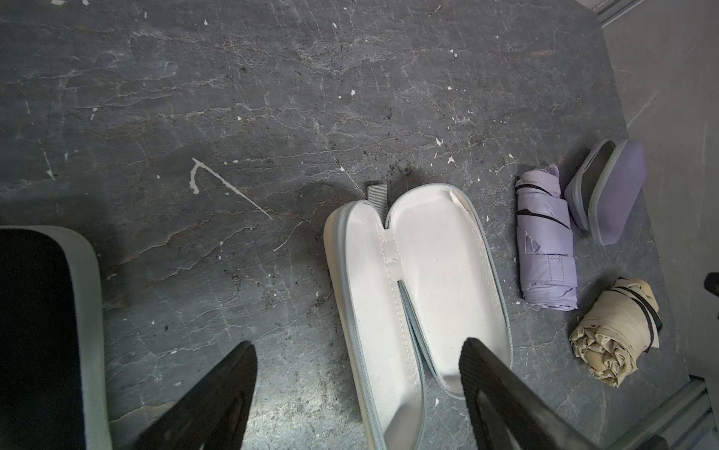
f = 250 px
The vector from the surface at column 148, row 201 to the surface at column 146, row 17 has a length of 0.13 metres.
Going straight from the surface at column 455, row 68 to the surface at column 318, row 152 covers 0.23 metres.
From where the picture was taken, the surface at column 255, row 54 is about 0.22 metres away.
The distance between the lens and the surface at column 284, row 292 is 0.20 metres.
In this photo, of the surface at column 146, row 17 and the surface at column 455, row 68, the one closer to the camera is the surface at column 146, row 17.
The real-world distance between the surface at column 255, row 54 and the surface at column 284, row 292 is approximately 0.19 metres.
